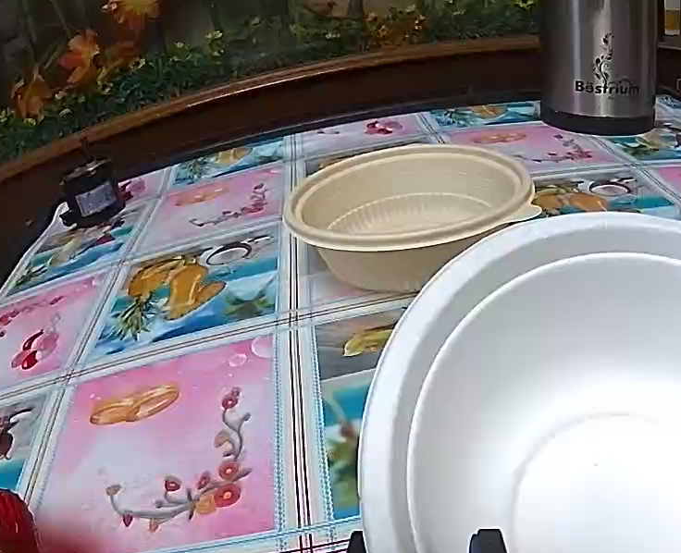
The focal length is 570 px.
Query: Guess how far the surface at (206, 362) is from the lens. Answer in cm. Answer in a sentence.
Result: The surface at (206, 362) sits 29.8 cm from the camera.
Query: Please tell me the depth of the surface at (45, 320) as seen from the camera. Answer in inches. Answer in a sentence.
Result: Measured from the camera, the surface at (45, 320) is 15.6 in away.
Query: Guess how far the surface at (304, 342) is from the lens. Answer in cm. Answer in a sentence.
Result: The range from the camera to the surface at (304, 342) is 29.5 cm.
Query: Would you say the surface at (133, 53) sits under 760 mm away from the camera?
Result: no
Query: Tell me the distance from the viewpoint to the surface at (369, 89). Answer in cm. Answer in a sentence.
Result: The range from the camera to the surface at (369, 89) is 127.5 cm.
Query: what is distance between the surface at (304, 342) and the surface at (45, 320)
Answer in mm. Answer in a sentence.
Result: The surface at (304, 342) and the surface at (45, 320) are 232 mm apart.
